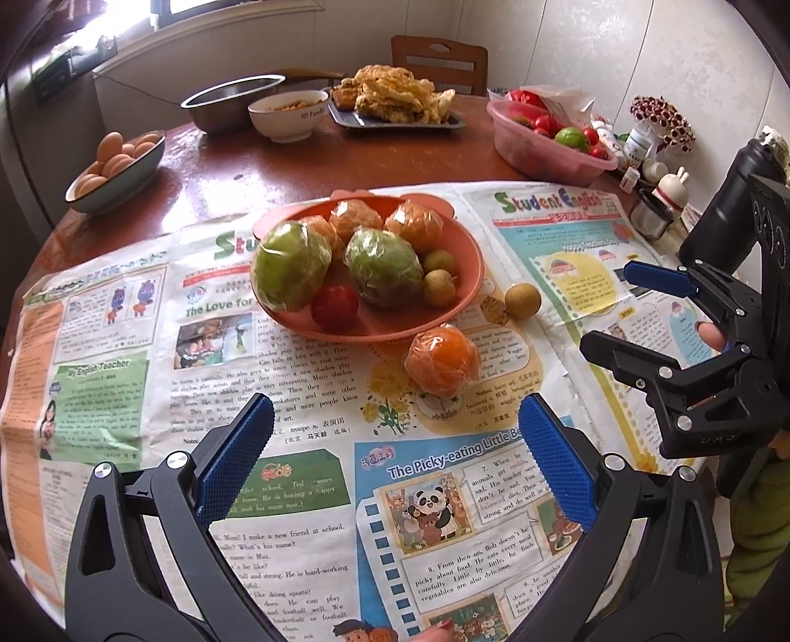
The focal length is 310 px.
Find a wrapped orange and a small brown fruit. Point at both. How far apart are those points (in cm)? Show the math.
Wrapped orange: pixel (442, 362), depth ~ 14.8 cm
Small brown fruit: pixel (522, 300), depth ~ 19.8 cm
Gap in the image plane ~ 7.3 cm
Depth gap = 19.8 - 14.8 = 5.0 cm
Straight-line distance = sqrt(gap in the image plane**2 + depth gap**2) = sqrt(7.3**2 + 5.0**2) = 8.8 cm
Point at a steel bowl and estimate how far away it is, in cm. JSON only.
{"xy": [232, 101], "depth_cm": 32.3}
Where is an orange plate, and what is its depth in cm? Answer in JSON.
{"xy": [464, 282], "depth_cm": 20.7}
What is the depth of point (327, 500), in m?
0.13
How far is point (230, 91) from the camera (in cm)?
39.3
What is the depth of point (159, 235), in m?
0.22
